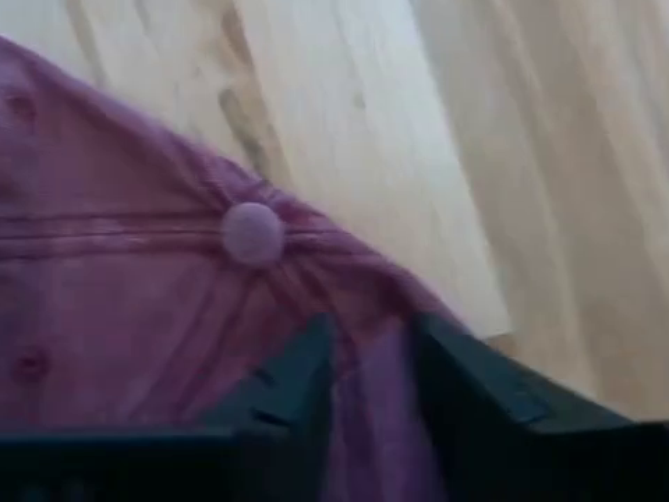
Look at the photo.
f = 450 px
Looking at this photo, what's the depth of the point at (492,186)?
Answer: Roughly 117 mm.
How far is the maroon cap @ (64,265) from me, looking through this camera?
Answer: Roughly 119 mm.
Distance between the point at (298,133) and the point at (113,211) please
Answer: Roughly 54 mm.
